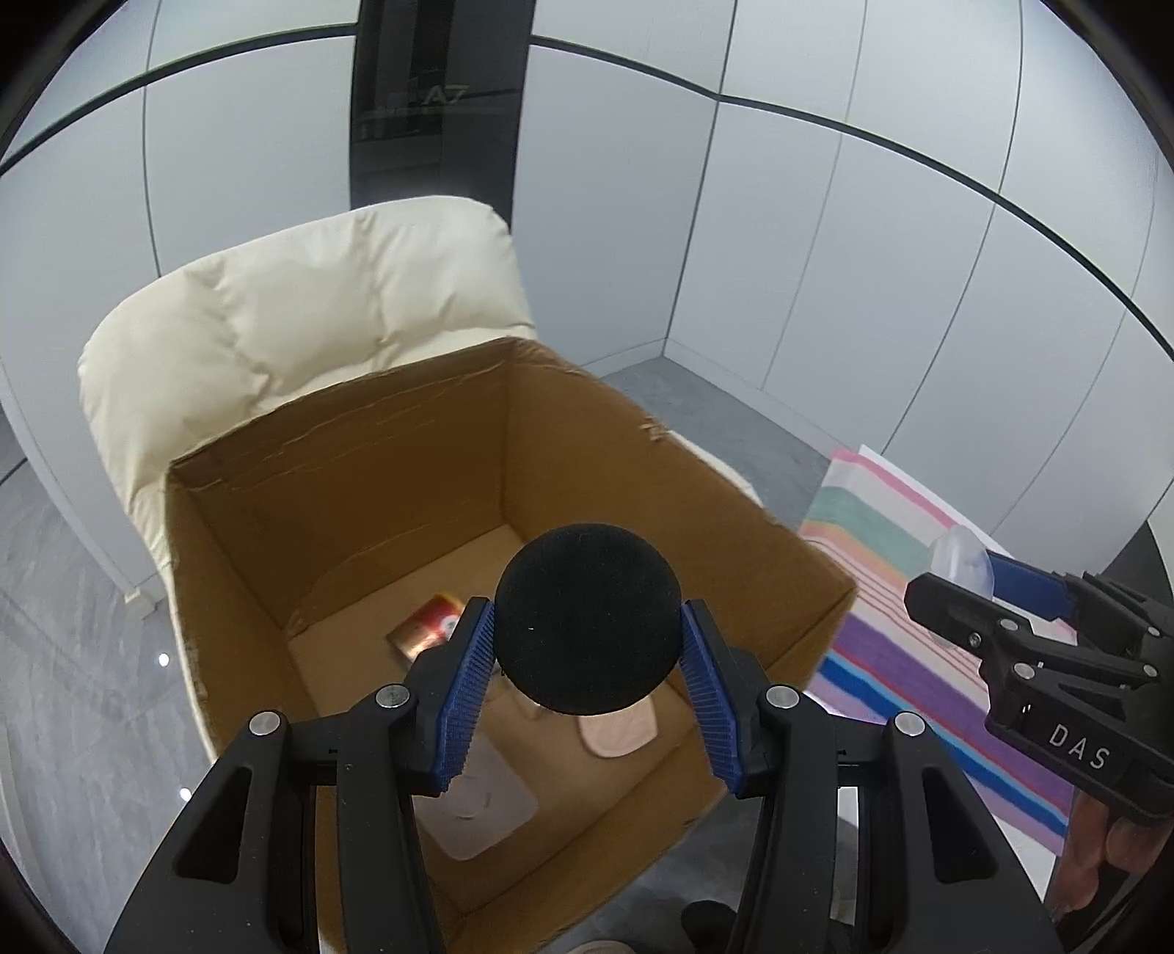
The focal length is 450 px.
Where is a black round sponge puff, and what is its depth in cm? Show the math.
Pixel: (588, 601)
Opposite edges: (587, 523), (587, 714)
Apparent size = 714 - 523 = 191 px
Real size ≈ 5.2 cm
Distance from the camera = focal length · real size / apparent size = 450 · 5.2 / 191 = 12.3 cm
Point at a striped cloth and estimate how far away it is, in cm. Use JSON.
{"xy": [870, 518], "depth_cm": 50.2}
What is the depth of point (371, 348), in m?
0.442
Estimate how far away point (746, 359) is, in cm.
143.7
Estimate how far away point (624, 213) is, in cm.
109.1
